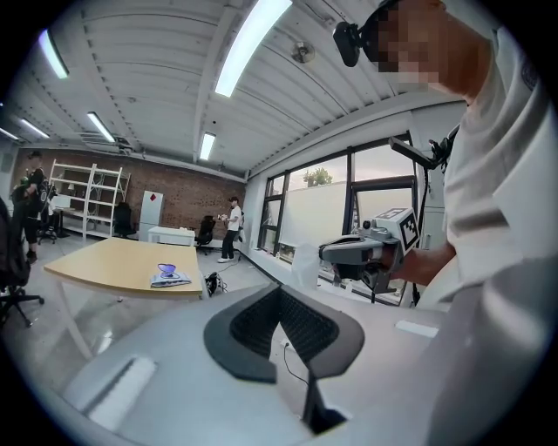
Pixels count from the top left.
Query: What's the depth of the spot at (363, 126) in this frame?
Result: 1.442 m
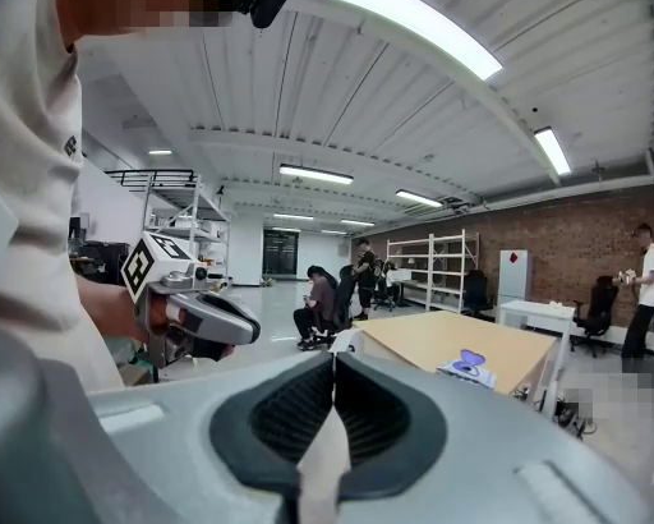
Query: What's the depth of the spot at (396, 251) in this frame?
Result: 6.035 m
